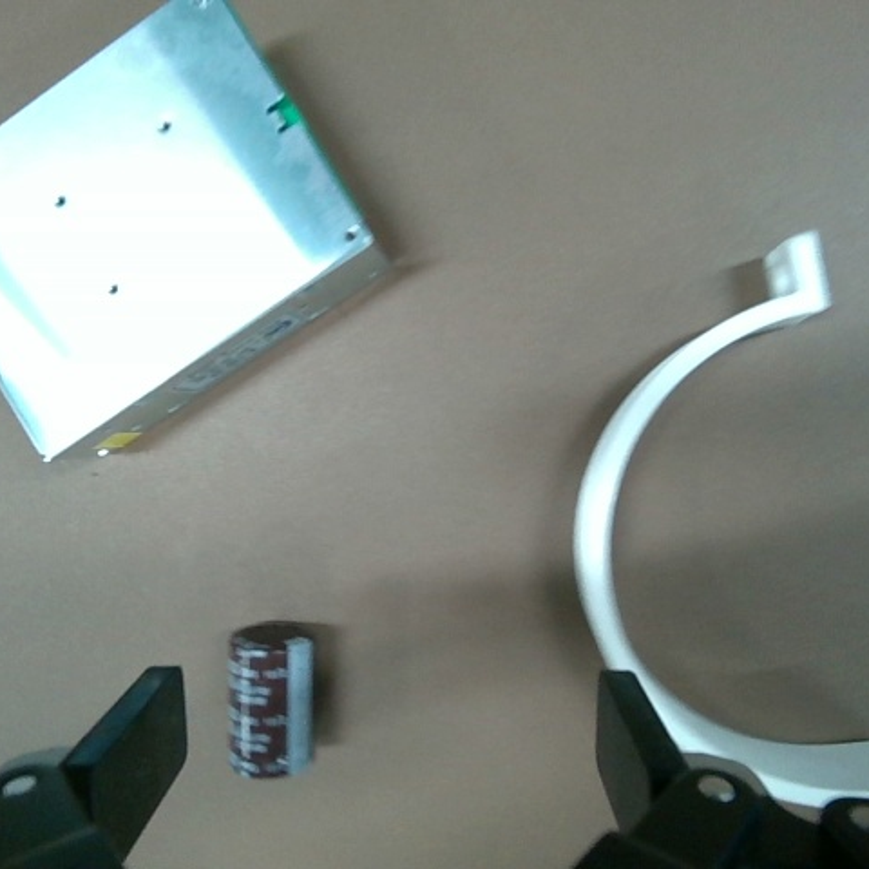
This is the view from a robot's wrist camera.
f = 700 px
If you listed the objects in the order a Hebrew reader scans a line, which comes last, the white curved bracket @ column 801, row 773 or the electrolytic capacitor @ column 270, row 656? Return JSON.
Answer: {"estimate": "the electrolytic capacitor"}
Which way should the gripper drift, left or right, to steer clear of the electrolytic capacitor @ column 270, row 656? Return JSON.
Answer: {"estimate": "right"}
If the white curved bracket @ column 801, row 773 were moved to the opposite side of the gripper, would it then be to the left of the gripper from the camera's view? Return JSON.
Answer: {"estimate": "yes"}
